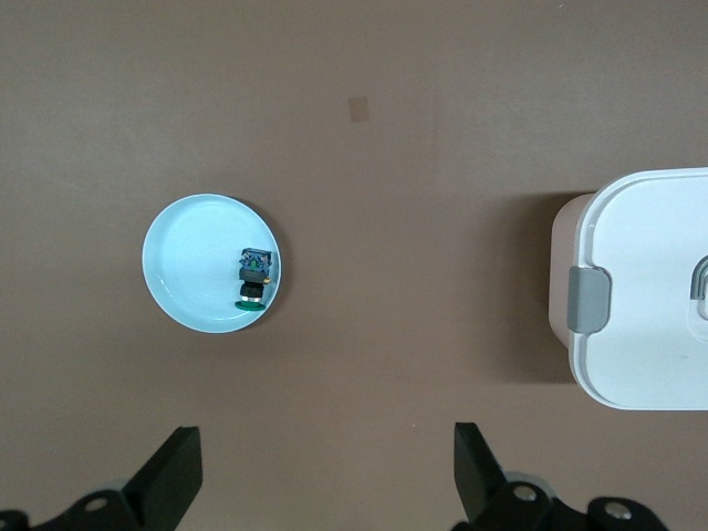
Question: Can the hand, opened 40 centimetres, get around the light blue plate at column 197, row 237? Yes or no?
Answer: yes

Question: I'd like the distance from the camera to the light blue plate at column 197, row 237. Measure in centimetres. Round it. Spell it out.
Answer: fifty-seven centimetres

